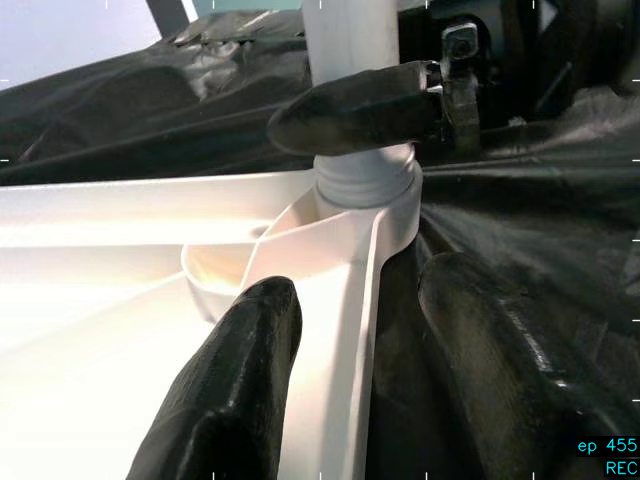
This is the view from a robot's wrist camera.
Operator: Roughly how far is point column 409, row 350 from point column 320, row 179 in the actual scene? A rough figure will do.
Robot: 0.08m
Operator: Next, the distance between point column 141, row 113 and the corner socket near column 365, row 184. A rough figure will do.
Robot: 0.26m
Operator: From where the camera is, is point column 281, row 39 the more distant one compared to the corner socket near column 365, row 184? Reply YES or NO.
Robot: YES
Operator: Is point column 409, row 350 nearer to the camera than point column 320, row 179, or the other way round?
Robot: Point column 409, row 350
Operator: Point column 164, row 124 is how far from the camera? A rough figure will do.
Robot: 0.33m
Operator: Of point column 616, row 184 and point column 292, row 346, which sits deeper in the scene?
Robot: Point column 616, row 184
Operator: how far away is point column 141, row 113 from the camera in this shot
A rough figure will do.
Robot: 0.35m
